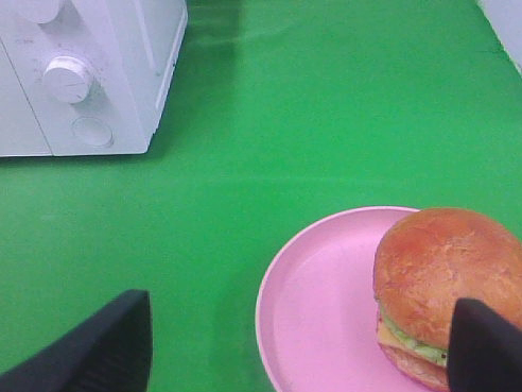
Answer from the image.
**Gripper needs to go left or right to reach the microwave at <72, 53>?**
left

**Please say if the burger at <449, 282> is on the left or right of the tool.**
right

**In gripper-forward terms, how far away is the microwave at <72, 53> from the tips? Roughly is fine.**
37 centimeters

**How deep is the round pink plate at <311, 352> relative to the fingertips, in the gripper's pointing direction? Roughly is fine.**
21 centimeters

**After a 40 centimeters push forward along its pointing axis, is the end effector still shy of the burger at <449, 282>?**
no

